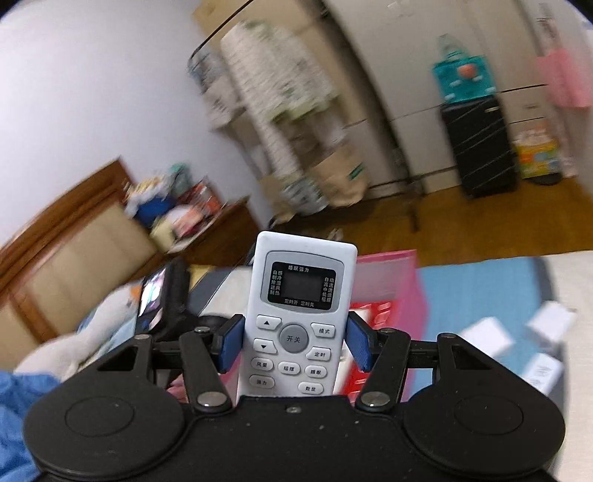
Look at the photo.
Question: Give the depth of the white remote at column 297, row 315 relative to the camera. Report lengths in metres.
Answer: 0.116 m.

Question: From this vantage point, how far off is the pink box at column 389, row 282, in metres?
Answer: 0.383 m.

Question: how far is it the pink box at column 389, row 282 to the bed at column 482, row 282
Report lengths in metres.
Answer: 0.155 m.

Question: Depth reading at the surface at column 481, row 171, in metres?
Answer: 1.130 m.

Question: What's the camera depth reading for the surface at column 408, row 224, in metres?
Answer: 1.405 m.

Question: What's the camera depth reading for the bed at column 482, row 282, in metres?
Answer: 0.349 m.

Question: The surface at column 153, row 44 from the white remote at column 297, row 315, distance, in metres?
Answer: 1.987 m.

